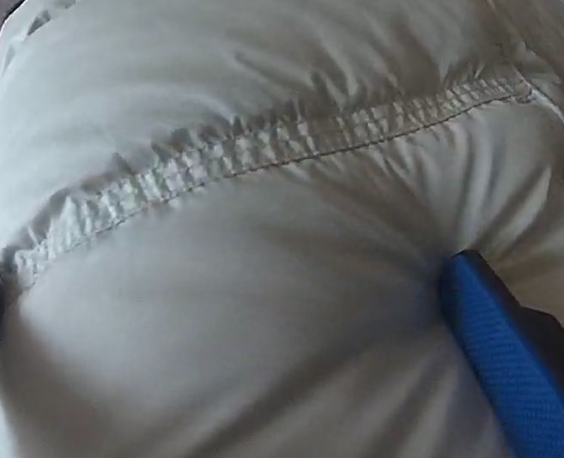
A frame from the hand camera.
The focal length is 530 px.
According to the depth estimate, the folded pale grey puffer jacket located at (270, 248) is 9.6 centimetres from the camera.
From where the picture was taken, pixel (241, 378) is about 8.8 centimetres away.
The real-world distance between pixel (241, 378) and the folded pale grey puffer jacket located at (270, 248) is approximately 2.4 centimetres.
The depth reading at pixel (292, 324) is 9.3 centimetres.
